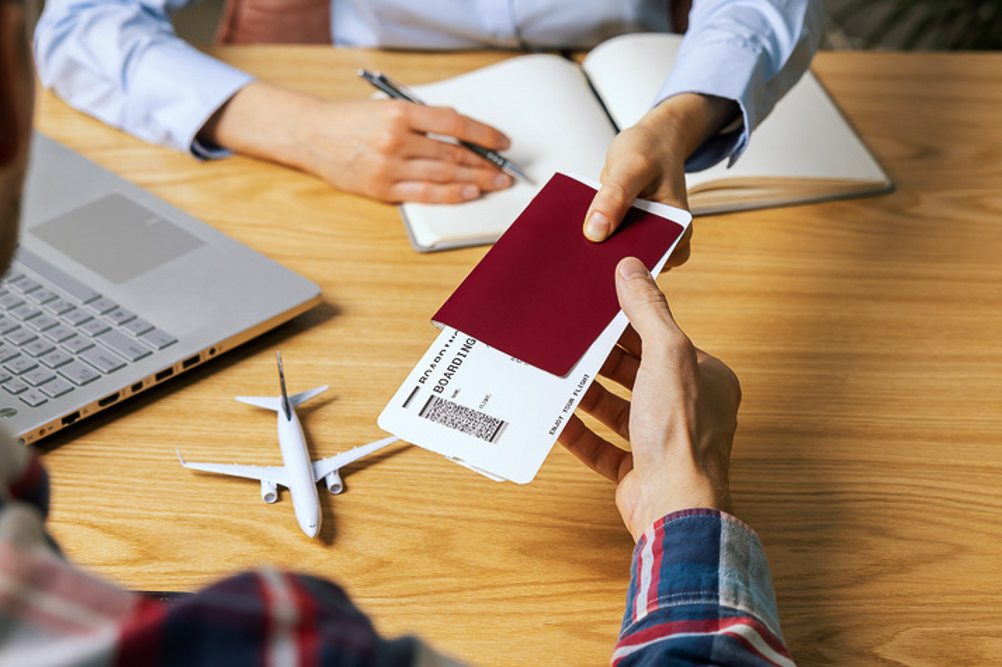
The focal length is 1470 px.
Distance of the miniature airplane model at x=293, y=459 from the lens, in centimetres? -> 87.6 centimetres.
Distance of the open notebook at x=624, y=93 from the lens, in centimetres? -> 119.1 centimetres.
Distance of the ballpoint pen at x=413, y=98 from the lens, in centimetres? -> 115.0 centimetres.
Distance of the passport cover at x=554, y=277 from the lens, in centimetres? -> 92.2 centimetres.
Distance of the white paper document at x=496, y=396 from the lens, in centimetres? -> 86.6 centimetres.
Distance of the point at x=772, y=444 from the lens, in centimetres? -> 92.2 centimetres.
